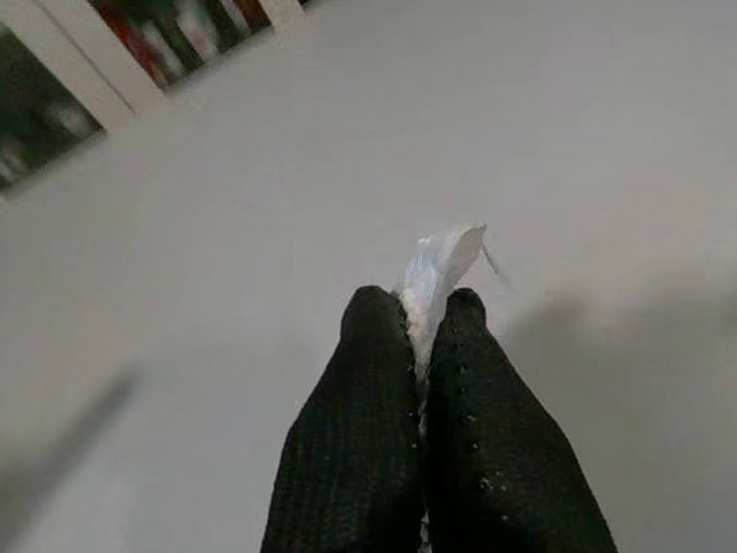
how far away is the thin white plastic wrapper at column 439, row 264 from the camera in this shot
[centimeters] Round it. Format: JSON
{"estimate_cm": 9}
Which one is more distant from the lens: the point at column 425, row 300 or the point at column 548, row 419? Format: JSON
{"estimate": "point at column 425, row 300"}
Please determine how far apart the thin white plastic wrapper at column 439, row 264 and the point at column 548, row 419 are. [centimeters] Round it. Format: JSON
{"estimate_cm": 4}
